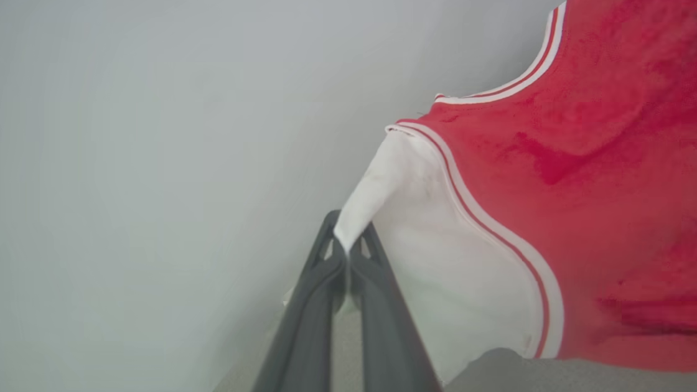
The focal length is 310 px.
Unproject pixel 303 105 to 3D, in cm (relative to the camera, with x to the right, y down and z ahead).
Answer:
(-6.9, -14.0, 47.2)

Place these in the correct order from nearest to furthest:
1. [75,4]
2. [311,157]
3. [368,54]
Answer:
[75,4], [368,54], [311,157]

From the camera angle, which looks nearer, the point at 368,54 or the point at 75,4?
the point at 75,4

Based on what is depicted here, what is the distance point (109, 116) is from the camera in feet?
1.24

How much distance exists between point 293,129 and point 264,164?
7.5 cm

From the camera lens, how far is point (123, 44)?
1.126ft

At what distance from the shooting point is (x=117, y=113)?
37.9 cm

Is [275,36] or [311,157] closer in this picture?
[275,36]

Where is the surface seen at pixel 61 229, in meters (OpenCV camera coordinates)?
(-0.406, 0.048, 0.430)

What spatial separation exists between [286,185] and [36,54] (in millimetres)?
343

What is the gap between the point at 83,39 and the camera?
0.33 metres

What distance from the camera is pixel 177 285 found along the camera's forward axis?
1.793 ft

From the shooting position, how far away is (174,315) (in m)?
0.54

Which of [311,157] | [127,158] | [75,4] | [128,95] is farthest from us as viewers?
[311,157]

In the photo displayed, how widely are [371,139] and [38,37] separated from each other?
1.468ft

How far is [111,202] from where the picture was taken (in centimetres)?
43.7

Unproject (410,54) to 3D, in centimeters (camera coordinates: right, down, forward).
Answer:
(10.1, -23.1, 48.8)

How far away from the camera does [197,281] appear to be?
0.57m

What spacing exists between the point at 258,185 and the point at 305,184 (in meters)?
0.08

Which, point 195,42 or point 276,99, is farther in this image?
point 276,99

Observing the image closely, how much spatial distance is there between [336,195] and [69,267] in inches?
17.37

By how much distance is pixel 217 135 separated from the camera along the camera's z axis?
1.462 ft

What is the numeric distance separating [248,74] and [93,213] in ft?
0.98
